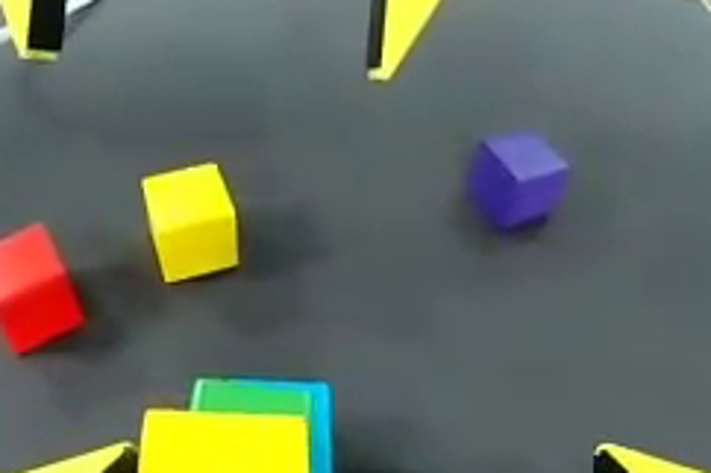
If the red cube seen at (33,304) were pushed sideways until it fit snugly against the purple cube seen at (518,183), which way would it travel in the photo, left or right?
right

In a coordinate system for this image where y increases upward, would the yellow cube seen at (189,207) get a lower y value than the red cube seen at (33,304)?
no

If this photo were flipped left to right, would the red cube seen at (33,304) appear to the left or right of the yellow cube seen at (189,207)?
right

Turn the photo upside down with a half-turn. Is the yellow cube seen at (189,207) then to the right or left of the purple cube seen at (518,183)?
right

